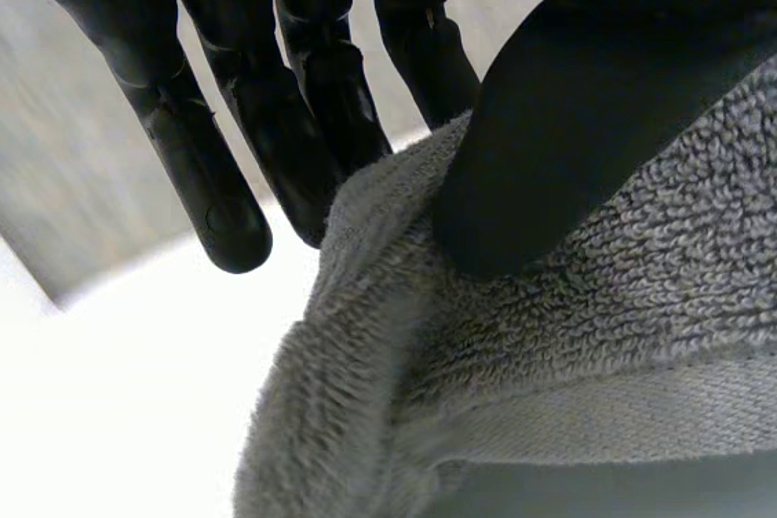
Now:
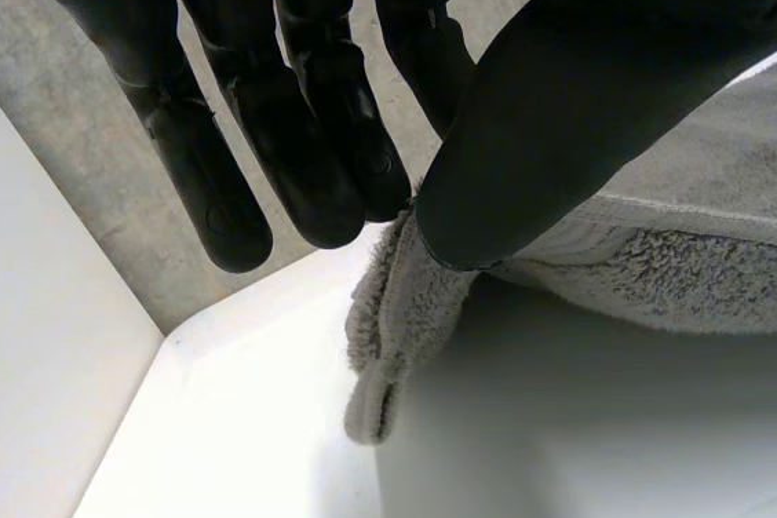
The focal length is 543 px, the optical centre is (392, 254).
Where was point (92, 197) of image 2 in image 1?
out of view
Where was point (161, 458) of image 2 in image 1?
[63, 422]
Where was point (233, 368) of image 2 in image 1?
[134, 337]
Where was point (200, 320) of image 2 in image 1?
[95, 291]
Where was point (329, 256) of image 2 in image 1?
hidden
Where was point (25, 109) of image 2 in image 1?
out of view
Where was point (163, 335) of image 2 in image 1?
[54, 306]
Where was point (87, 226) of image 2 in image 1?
out of view
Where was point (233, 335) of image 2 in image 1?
[133, 306]
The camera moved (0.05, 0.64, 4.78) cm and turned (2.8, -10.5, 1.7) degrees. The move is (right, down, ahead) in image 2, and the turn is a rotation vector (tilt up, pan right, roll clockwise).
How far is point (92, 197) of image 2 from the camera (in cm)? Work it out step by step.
In image 1: out of view, so can't triangulate
Depth ~ 62.8 cm
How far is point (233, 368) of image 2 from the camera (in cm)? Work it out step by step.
In image 1: (134, 337)
Lens distortion: small
Corrected for the turn = (134, 337) rotated by (-2.8, 10.5, -1.7) degrees = (248, 364)
Parallax in x = 248 - 233 = 15 px
Pixels from centre = 248 - 392 = -144 px
Depth = (focal length * move right - pixels from centre * move ahead) / parallax = (543 * 0.05 - (-144) * 4.78) / 15 = (27.15 - (-688.32)) / 15 = 715.47 / 15 = 47.7 cm
